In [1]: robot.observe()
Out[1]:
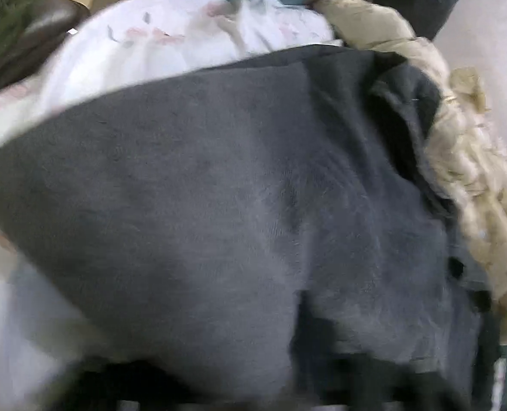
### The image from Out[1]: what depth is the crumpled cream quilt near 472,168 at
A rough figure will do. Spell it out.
four hundred eighty-five millimetres

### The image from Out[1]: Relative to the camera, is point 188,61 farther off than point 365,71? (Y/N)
N

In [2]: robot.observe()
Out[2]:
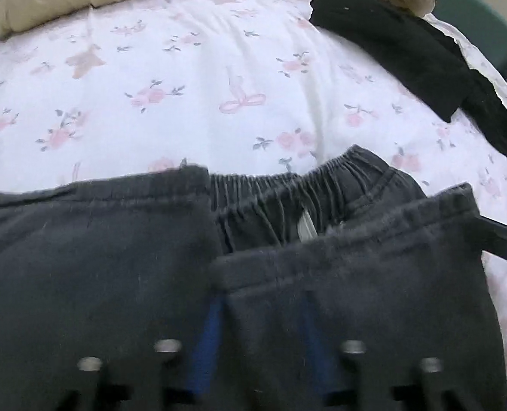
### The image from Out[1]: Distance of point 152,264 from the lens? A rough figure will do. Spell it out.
sixty-nine millimetres

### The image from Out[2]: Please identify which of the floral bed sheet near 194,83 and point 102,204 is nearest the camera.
point 102,204

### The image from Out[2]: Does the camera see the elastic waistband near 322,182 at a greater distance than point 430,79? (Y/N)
N

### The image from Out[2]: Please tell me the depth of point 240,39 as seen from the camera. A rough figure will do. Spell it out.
two hundred seventy-five millimetres

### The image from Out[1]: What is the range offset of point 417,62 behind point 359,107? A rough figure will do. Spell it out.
one hundred ninety millimetres

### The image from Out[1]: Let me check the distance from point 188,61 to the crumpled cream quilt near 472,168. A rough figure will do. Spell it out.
six hundred seventy-eight millimetres

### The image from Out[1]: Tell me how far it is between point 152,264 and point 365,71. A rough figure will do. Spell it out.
two hundred fifty-three millimetres

